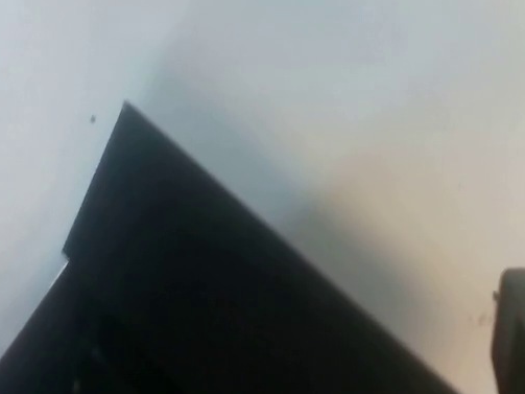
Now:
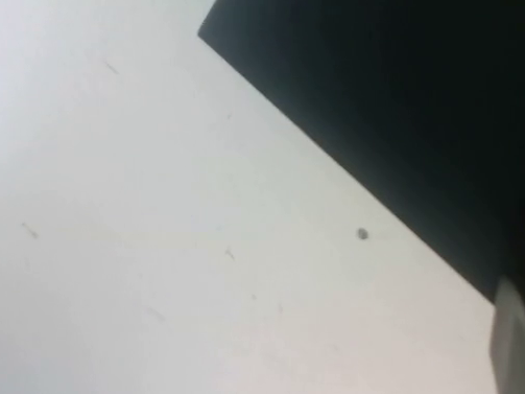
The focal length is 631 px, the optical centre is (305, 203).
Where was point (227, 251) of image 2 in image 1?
out of view
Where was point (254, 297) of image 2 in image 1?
out of view
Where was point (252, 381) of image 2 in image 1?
out of view
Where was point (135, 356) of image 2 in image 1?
out of view
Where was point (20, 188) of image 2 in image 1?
out of view
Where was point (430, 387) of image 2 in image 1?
out of view
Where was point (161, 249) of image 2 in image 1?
out of view
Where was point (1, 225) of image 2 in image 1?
out of view
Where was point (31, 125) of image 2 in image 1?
out of view
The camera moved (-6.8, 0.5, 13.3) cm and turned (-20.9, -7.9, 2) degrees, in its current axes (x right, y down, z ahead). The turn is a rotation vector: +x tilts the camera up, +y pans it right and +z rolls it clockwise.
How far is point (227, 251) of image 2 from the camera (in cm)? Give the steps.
In image 1: out of view, so can't triangulate
Depth: about 21.0 cm
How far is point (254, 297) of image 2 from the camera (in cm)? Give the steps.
In image 1: out of view, so can't triangulate
Depth: about 21.0 cm
